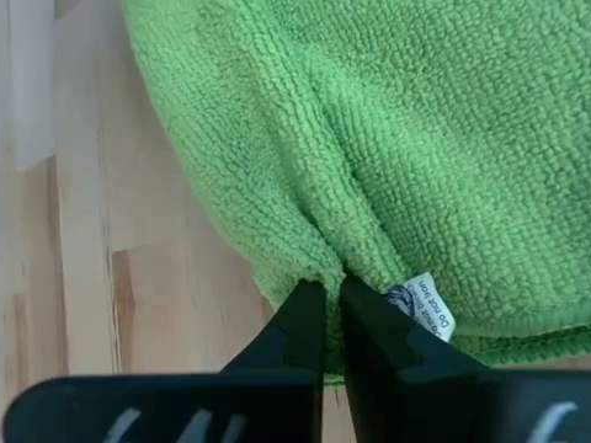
The camera sees the spot at 547,95 at a depth of 8.6 cm.
The camera sees the spot at 346,31 at a depth of 10.8 cm.
The camera sees the spot at 473,79 at a depth of 9.4 cm.
The camera sees the spot at 265,359 at a depth of 6.2 cm.
The camera sees the spot at 68,76 at a depth of 17.7 cm.
